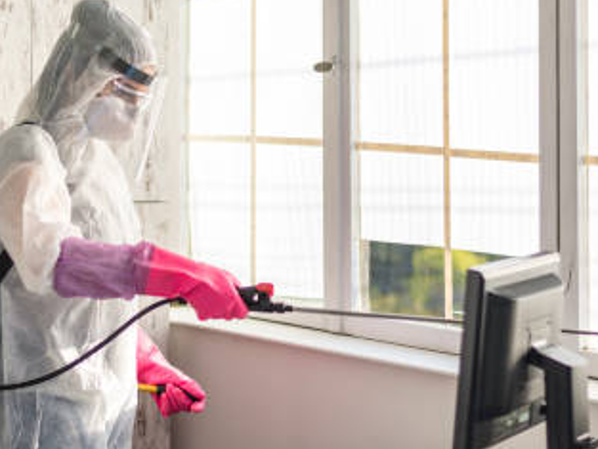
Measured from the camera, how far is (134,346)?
2925 mm

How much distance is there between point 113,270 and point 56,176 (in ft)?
0.76

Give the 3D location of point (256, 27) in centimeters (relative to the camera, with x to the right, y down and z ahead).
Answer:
(-12, -56, 377)

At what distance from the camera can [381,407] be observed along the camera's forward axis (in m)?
3.17

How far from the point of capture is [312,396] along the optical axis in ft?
11.1

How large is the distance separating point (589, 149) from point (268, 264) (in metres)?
1.16

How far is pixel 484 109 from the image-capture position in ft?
10.2

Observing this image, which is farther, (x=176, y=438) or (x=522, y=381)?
(x=176, y=438)

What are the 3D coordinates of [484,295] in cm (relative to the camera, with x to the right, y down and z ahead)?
(31, 12, 221)

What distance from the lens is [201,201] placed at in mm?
3963

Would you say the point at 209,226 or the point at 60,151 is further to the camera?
the point at 209,226

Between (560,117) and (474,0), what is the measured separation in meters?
0.40

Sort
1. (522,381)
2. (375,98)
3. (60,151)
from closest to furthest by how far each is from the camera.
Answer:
1. (522,381)
2. (60,151)
3. (375,98)

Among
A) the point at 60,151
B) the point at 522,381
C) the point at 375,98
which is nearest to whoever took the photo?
the point at 522,381

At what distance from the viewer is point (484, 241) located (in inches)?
122

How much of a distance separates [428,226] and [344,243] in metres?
0.31

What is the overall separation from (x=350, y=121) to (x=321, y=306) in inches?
19.7

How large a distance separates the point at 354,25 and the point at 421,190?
491mm

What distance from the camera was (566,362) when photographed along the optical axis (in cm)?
230

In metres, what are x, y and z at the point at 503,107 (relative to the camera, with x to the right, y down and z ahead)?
(0.47, -0.27, 3.05)

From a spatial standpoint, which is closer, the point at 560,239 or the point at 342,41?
the point at 560,239

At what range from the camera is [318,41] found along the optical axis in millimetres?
3573

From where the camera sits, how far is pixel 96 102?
2.81 metres
